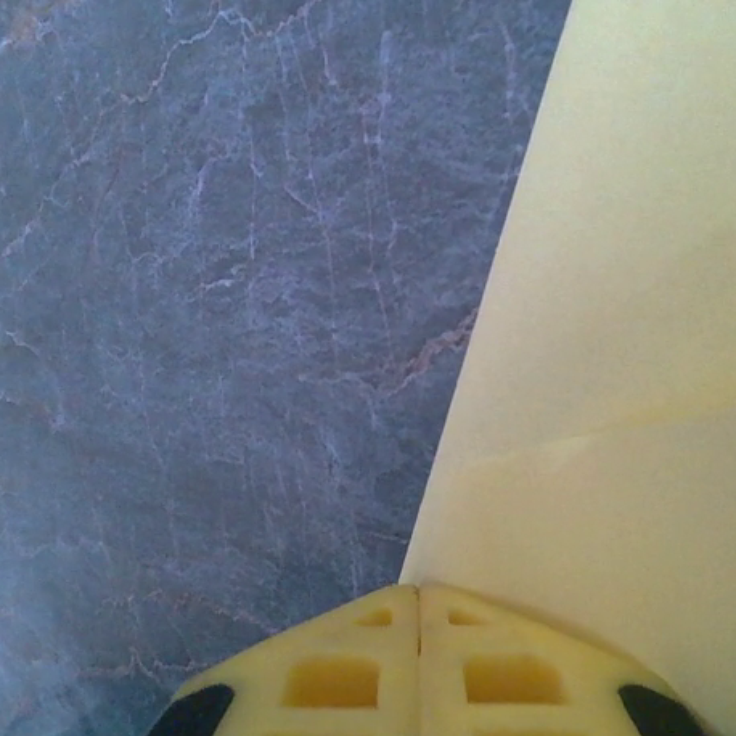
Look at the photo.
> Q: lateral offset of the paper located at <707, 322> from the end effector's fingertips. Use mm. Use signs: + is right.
29
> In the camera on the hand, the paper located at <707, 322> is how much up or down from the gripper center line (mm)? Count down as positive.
-50
